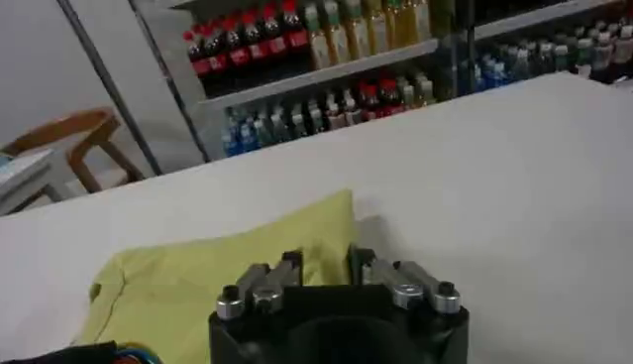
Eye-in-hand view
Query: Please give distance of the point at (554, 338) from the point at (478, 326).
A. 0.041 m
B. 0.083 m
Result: A
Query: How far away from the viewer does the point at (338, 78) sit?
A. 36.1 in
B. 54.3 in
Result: B
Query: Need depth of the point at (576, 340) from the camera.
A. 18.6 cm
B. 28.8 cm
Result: A
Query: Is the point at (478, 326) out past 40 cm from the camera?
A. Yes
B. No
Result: B
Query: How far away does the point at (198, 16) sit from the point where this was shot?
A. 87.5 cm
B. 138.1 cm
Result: B
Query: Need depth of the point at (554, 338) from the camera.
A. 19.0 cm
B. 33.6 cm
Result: A
